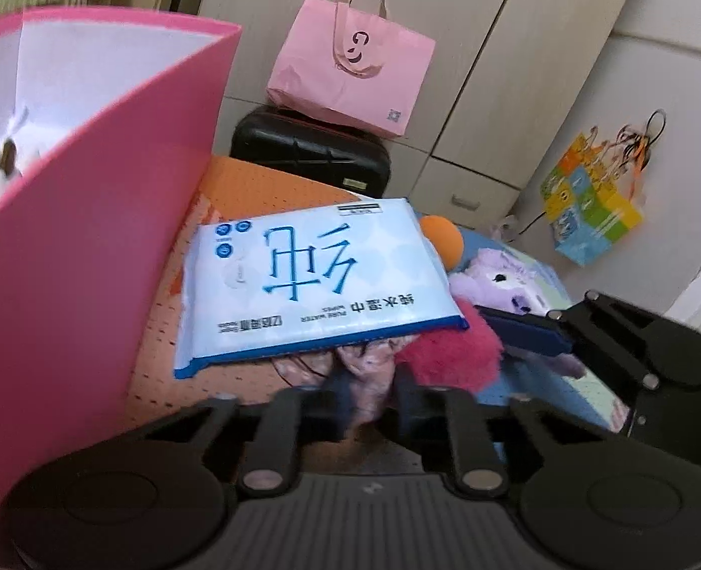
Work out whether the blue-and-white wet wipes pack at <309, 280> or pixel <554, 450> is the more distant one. Farther: the blue-and-white wet wipes pack at <309, 280>
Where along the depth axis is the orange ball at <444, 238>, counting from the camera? The camera is 24.3 centimeters from the orange ball at <444, 238>.
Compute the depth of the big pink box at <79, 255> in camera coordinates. 6.8 centimeters from the camera.
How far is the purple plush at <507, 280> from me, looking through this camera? Close to 21.9 centimeters.
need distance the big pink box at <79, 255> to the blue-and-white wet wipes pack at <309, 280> My estimate is 10.1 centimeters.
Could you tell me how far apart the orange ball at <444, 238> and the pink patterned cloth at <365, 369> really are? Straight line: 13.6 centimeters.
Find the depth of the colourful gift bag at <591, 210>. It's about 65.1 centimeters away.
